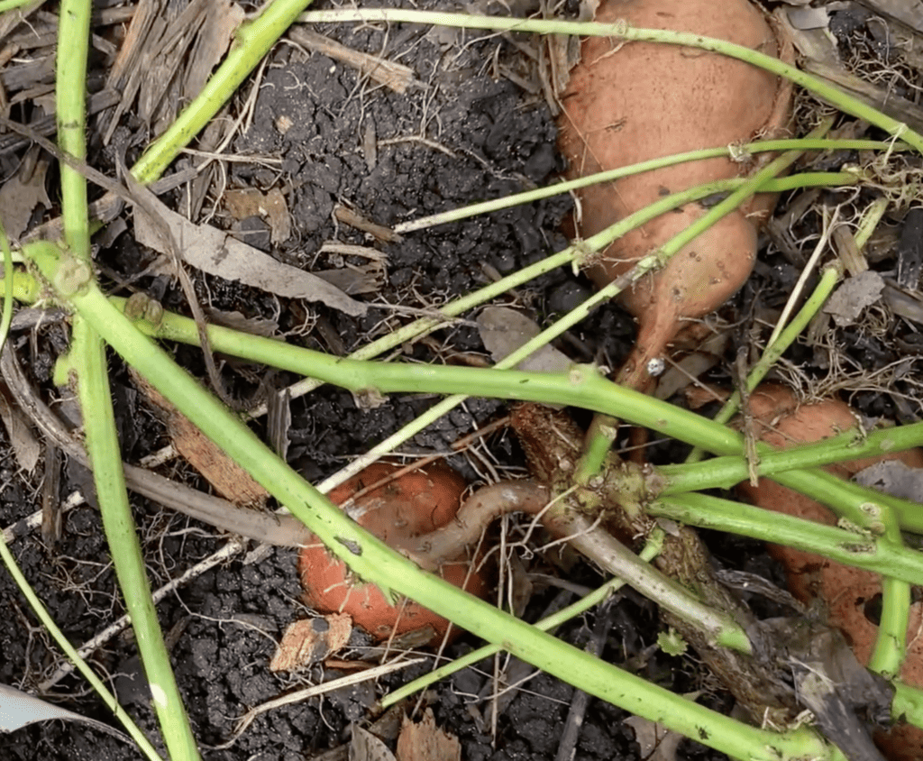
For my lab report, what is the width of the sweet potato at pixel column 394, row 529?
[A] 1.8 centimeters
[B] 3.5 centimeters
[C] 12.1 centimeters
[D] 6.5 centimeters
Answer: D
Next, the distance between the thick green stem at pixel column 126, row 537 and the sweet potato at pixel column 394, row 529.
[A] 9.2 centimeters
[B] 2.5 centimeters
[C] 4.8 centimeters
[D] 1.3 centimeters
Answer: A
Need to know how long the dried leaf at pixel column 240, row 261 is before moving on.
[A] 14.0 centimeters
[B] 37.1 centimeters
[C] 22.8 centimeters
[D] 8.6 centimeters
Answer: D
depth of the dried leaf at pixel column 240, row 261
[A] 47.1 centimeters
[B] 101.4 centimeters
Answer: A
